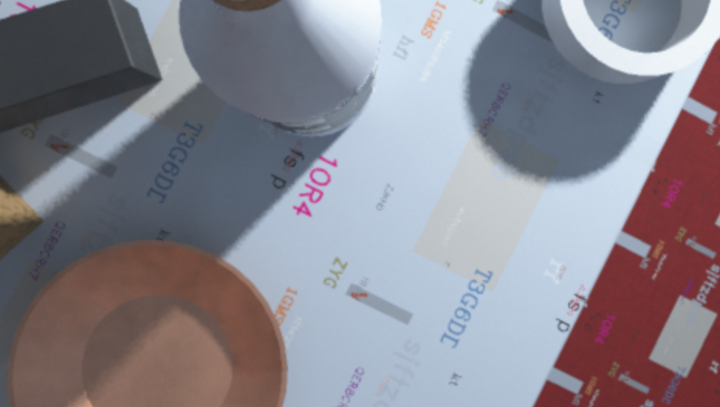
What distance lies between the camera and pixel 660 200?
56.13 inches

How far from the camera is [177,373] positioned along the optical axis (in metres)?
0.53

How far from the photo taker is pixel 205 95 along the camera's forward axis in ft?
1.72

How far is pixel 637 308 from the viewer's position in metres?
1.43

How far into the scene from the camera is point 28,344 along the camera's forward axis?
51.1cm

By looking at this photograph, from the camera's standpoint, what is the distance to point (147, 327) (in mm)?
526

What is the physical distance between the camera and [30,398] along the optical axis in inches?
20.21

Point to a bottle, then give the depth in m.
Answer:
(276, 11), 0.252 m

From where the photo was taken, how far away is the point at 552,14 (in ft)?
1.64

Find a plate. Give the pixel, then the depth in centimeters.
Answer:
(147, 375), 52.7 centimeters

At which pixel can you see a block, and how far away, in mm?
(31, 65), 461 mm
